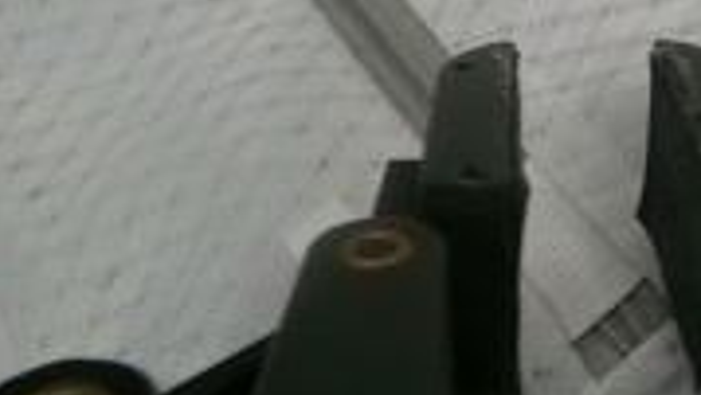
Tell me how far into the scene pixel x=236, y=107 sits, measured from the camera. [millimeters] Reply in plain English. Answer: Pixel x=236, y=107 appears at a camera distance of 132 mm.
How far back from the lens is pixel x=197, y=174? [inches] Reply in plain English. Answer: Pixel x=197, y=174 has a depth from the camera of 5.1 in.
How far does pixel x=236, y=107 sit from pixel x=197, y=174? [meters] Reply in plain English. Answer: The direct distance between pixel x=197, y=174 and pixel x=236, y=107 works out to 0.012 m.
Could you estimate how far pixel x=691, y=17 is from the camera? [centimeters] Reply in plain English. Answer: Looking through the camera, pixel x=691, y=17 is about 10.7 cm away.
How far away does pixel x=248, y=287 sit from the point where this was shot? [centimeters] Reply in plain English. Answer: The estimated depth of pixel x=248, y=287 from the camera is 11.5 cm.
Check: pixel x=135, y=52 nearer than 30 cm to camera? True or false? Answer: True
